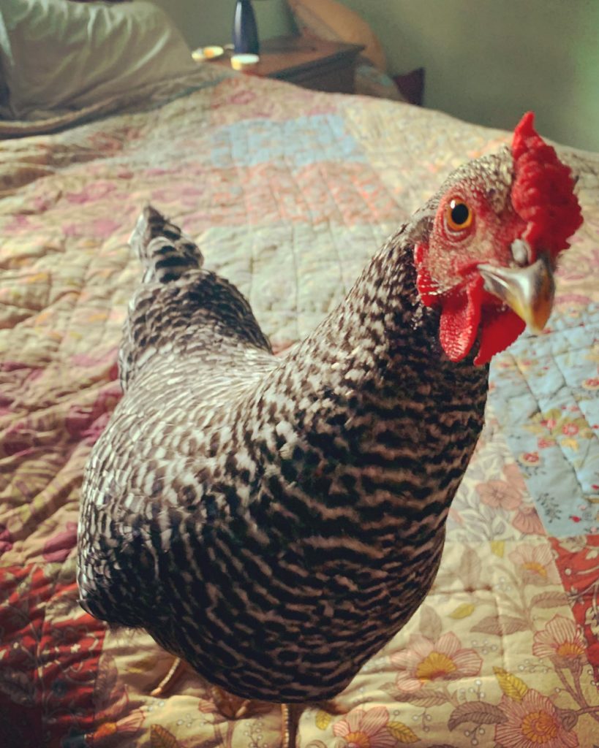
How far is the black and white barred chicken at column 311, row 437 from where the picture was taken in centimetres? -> 41.1
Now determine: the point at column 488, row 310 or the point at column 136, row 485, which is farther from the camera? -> point at column 136, row 485
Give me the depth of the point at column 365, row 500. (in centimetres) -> 40.8
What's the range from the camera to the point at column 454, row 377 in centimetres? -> 39.4
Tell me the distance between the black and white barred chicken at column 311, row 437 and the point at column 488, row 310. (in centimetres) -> 10.4
